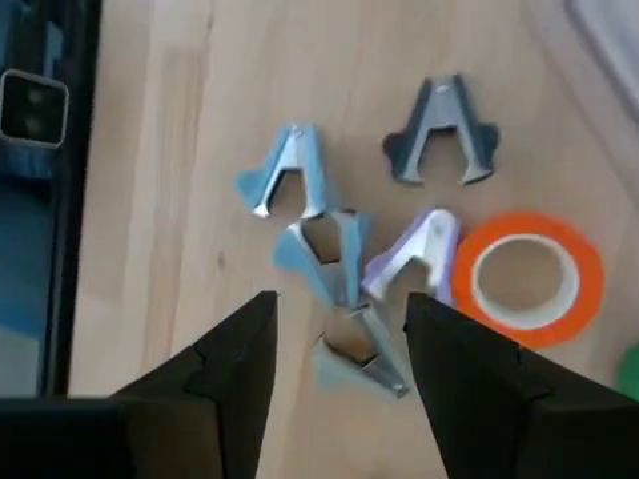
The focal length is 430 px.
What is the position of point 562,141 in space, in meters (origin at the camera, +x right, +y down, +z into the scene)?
(0.116, -0.047, 0.210)

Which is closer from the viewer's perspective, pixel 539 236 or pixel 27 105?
pixel 539 236

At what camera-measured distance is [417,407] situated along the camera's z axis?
9.59 inches

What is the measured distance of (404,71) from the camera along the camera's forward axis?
22.9 centimetres

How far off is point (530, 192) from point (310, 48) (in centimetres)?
14.0

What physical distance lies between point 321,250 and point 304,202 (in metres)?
0.030

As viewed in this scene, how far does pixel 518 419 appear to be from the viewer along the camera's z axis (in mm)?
62

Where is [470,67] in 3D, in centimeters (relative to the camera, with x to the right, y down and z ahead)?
(7.6, -8.7, 22.0)

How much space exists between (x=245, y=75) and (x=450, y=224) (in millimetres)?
148

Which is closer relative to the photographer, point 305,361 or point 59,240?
point 305,361

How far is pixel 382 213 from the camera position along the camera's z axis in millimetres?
240

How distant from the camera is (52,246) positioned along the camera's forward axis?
0.320 metres

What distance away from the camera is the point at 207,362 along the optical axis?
0.068 m

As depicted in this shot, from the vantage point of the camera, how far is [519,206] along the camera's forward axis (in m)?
0.217

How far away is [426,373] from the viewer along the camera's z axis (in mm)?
94

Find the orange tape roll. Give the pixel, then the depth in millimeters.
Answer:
[526, 277], 221 millimeters

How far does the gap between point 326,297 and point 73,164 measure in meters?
0.206

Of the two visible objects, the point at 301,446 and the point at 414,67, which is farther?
the point at 301,446
